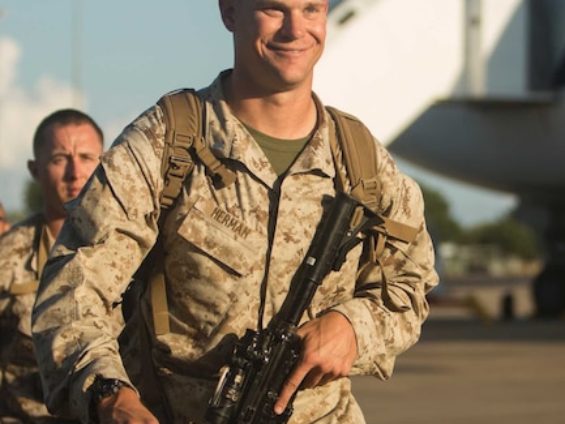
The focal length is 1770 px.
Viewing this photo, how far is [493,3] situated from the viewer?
25988mm

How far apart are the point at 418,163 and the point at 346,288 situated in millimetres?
25557

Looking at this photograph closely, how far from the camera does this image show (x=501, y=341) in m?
22.8

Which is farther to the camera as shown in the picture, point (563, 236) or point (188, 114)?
point (563, 236)

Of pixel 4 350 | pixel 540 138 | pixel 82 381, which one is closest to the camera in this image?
pixel 82 381

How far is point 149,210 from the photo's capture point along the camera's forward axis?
11.6 feet

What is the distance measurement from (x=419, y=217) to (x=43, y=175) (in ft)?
6.70

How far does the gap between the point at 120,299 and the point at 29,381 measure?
1.70 metres

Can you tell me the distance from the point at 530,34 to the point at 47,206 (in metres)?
21.3

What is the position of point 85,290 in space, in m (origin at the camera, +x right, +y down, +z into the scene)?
(-0.38, 0.15, 3.45)

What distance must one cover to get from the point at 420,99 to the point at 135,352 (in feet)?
70.3

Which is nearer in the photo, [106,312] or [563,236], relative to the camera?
[106,312]

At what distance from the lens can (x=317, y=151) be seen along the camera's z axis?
3.70 meters

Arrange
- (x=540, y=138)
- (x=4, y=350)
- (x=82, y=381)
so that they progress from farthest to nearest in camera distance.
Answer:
(x=540, y=138), (x=4, y=350), (x=82, y=381)

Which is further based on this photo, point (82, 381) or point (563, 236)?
point (563, 236)

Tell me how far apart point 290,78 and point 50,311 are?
0.69 m

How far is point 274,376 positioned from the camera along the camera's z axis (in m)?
3.40

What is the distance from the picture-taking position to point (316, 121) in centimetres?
380

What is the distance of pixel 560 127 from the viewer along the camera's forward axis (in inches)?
1038

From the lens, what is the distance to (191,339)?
3.65m

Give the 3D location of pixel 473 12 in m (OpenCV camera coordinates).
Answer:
(2.80, -2.94, 25.97)

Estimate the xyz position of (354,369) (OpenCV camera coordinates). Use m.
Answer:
(0.14, 0.32, 3.56)

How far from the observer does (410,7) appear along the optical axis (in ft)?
82.5
